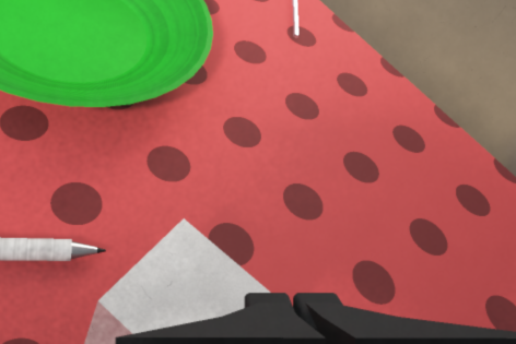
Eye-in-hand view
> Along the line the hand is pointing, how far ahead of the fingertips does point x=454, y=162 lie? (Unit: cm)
18.3
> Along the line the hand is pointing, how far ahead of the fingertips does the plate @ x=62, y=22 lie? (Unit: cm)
16.2
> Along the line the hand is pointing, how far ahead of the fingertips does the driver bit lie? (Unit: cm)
24.5
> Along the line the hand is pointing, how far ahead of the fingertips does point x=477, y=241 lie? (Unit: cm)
14.3
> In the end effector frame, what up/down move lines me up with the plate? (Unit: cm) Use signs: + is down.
-9.0
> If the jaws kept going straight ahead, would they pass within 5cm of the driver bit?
no
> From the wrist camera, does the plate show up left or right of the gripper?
left
